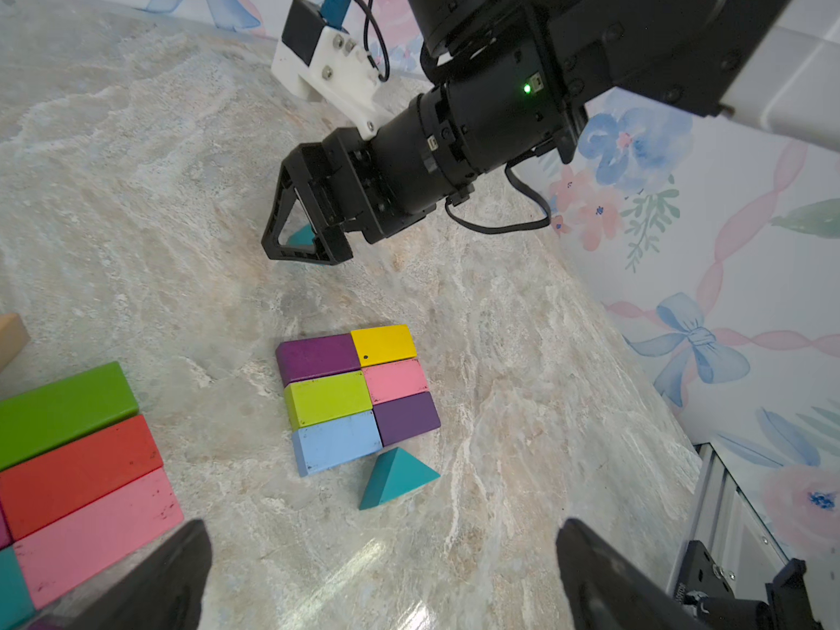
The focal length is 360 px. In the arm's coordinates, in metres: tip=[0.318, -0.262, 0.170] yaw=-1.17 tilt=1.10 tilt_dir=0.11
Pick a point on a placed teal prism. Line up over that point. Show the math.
Placed teal prism: pixel (395, 476)
Spot straight below the gripper: (253, 554)
Offset right in the image: about 0.081 m
Offset up in the image: about 0.042 m
Image right, in the arm's axes = (cos(yaw), sin(yaw)) = (cos(-1.17), sin(-1.17)) = (0.390, -0.921)
Image up, in the arm's axes = (-sin(yaw), cos(yaw)) = (0.921, 0.390)
Move = offset right * image right + offset up * image up = 0.081 * (0.390, -0.921) + 0.042 * (0.921, 0.390) = (0.070, -0.058) m
New position = tip + move = (0.318, -0.262) + (0.070, -0.058) = (0.388, -0.320) m
Distance to move = sqrt(0.070^2 + (-0.058)^2) = 0.091 m
Lined up before moving (within 0.02 m)? 0.091 >= 0.02, so no
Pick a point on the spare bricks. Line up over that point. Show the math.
Spare bricks: pixel (75, 474)
Spot straight below the gripper: (253, 554)
Offset right in the image: about -0.094 m
Offset up in the image: about 0.030 m
Image right, in the arm's axes = (cos(yaw), sin(yaw)) = (cos(-1.17), sin(-1.17)) = (0.390, -0.921)
Image up, in the arm's axes = (-sin(yaw), cos(yaw)) = (0.921, 0.390)
Move = offset right * image right + offset up * image up = -0.094 * (0.390, -0.921) + 0.030 * (0.921, 0.390) = (-0.009, 0.098) m
New position = tip + move = (0.318, -0.262) + (-0.009, 0.098) = (0.309, -0.164) m
Distance to move = sqrt((-0.009)^2 + 0.098^2) = 0.098 m
Lined up before moving (within 0.02 m)? 0.098 >= 0.02, so no
